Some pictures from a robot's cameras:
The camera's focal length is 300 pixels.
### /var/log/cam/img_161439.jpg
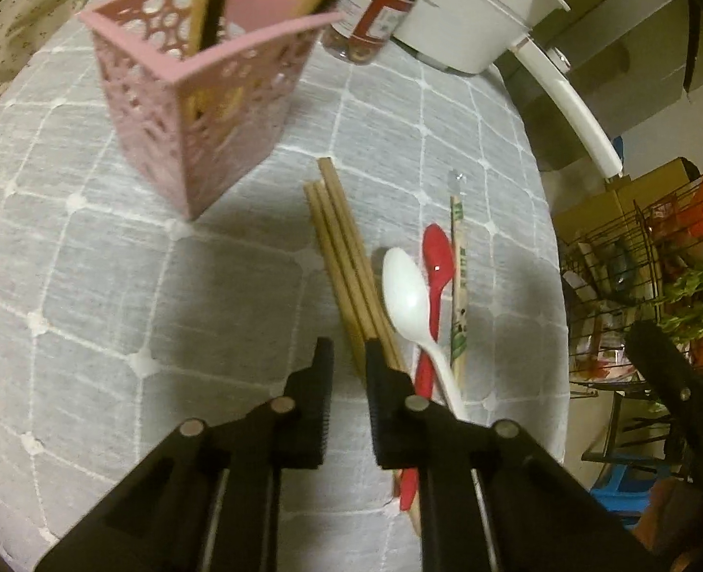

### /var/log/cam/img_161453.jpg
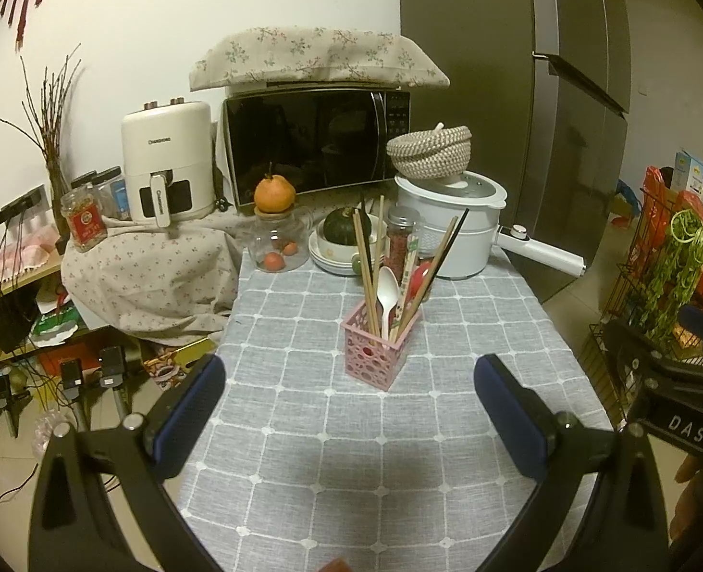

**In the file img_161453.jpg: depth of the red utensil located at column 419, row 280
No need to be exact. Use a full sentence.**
The distance between the camera and the red utensil located at column 419, row 280 comes out to 366 millimetres.

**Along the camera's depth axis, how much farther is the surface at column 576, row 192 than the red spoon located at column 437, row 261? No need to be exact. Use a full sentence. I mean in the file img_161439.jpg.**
The additional distance from the camera to the surface at column 576, row 192, beyond the red spoon located at column 437, row 261, is 935 millimetres.

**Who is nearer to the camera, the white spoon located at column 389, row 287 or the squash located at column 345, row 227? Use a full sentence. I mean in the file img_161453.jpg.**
In the depth comparison of the white spoon located at column 389, row 287 and the squash located at column 345, row 227, the closer one is the white spoon.

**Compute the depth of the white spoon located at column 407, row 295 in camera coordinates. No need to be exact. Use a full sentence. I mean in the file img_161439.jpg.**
Relative to the camera, the white spoon located at column 407, row 295 sits at a depth of 158 millimetres.

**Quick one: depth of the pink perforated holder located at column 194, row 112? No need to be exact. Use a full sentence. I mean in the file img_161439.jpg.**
The depth of the pink perforated holder located at column 194, row 112 is 69 millimetres.

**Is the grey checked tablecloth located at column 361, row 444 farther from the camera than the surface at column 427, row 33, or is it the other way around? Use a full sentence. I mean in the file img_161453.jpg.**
Looking at the grey checked tablecloth located at column 361, row 444 and the surface at column 427, row 33, the one further back is the surface at column 427, row 33.

